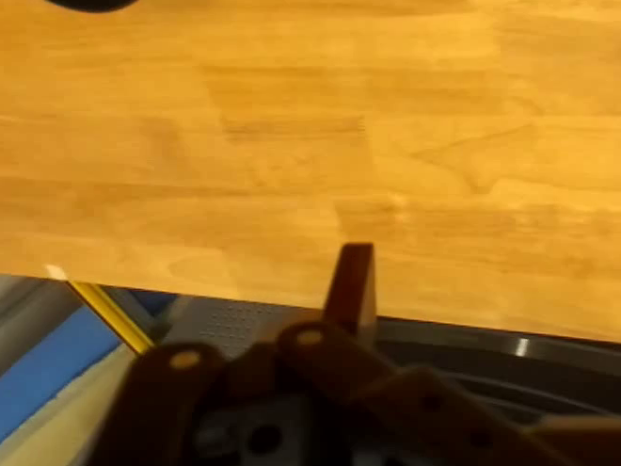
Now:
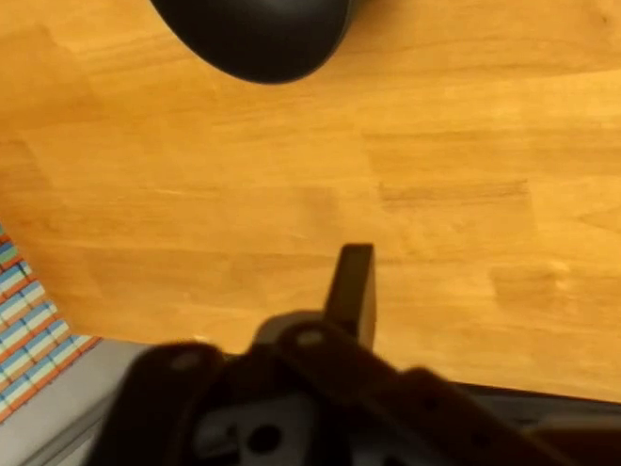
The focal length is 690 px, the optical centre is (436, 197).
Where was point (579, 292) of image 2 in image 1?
[416, 224]
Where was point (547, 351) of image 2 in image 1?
[390, 279]
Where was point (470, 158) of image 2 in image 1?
[309, 94]
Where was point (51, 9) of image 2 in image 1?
out of view
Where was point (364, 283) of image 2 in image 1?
on the gripper
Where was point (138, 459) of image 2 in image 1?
on the gripper
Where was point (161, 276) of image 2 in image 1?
[3, 205]
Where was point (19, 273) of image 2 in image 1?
out of view
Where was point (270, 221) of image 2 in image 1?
[113, 151]
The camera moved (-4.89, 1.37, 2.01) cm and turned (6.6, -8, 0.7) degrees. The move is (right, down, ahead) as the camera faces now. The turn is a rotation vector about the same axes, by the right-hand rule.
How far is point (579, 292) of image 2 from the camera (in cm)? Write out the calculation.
Match in image 1: (416, 224)
Lens distortion: small
Corrected for the turn = (416, 224) rotated by (-6.6, 8, -0.7) degrees = (514, 304)
Parallax in x = 514 − 579 = -65 px
Pixels from centre = 514 − 436 = 78 px
Depth = (focal length × move right − pixels from centre × move ahead) / parallax = (690 × (-4.89) − 78 × 2.01) / (-65) = (-3374.1 − 156.78) / (-65) = -3530.88 / (-65) = 54.3 cm
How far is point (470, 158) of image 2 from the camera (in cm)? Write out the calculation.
Match in image 1: (309, 94)
Lens distortion: small
Corrected for the turn = (309, 94) rotated by (-6.6, 8, -0.7) degrees = (407, 176)
Parallax in x = 407 − 470 = -63 px
Pixels from centre = 407 − 436 = -29 px
Depth = (focal length × move right − pixels from centre × move ahead) / parallax = (690 × (-4.89) − (-29) × 2.01) / (-63) = (-3374.1 − (-58.29)) / (-63) = -3315.81 / (-63) = 52.6 cm
